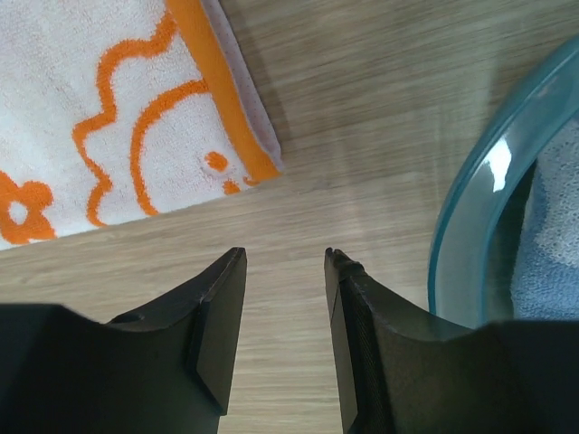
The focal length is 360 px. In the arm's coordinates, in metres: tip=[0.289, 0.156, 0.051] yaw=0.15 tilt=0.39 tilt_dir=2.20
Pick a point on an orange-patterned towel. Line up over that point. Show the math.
Orange-patterned towel: at (133, 117)
Spot straight below the gripper: (300, 212)
Error right in the image ≈ -0.080 m
Error up in the image ≈ 0.047 m
Image right, in the arm's axes = (cos(yaw), sin(yaw)) = (cos(0.15), sin(0.15)) = (0.989, 0.149)
Image up, in the arm's axes = (-sin(yaw), cos(yaw)) = (-0.149, 0.989)
Move = error right · image right + error up · image up = -0.080 · (0.989, 0.149) + 0.047 · (-0.149, 0.989) = (-0.086, 0.035) m
Target = tip + move = (0.289, 0.156) + (-0.086, 0.035) = (0.203, 0.191) m
Length of the move = √((-0.086)² + 0.035²) = 0.093 m
Lined up to begin with (within 0.02 m)? 0.093 ≥ 0.02, so no
